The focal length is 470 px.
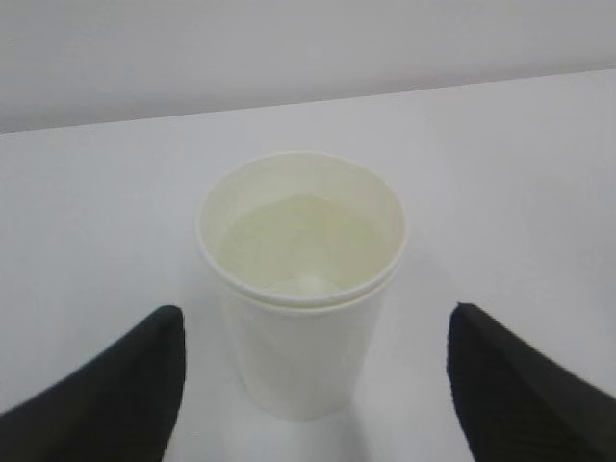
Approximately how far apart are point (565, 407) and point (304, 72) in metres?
0.388

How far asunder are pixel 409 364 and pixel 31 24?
34.5cm

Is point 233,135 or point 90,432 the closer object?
point 90,432

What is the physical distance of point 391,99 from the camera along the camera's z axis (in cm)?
42.3

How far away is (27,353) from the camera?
0.694 ft

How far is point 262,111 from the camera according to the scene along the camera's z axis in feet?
1.316

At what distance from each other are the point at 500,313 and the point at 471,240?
5.4 cm

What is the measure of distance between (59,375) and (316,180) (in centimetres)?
13.8

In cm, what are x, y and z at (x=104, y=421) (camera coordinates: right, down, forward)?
(-3.2, 3.2, 7.4)

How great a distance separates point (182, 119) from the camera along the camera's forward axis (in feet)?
1.266

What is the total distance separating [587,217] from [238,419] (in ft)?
0.789

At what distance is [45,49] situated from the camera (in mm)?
358

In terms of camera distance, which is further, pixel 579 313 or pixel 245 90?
pixel 245 90

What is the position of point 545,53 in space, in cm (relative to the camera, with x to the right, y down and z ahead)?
(23.8, -16.2, 47.9)

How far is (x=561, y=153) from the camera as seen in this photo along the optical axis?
35.4 cm

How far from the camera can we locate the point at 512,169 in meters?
0.336

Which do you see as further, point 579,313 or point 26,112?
point 26,112

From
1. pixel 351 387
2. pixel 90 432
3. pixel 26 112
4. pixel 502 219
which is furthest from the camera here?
pixel 26 112

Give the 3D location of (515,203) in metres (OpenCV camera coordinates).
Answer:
(0.133, -0.007, 0.305)

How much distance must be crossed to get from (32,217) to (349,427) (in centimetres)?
22.3

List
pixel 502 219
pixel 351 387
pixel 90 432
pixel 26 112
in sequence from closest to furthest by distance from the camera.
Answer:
pixel 90 432
pixel 351 387
pixel 502 219
pixel 26 112

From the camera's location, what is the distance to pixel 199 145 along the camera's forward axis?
1.164 feet

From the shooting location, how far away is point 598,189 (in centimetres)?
31.9
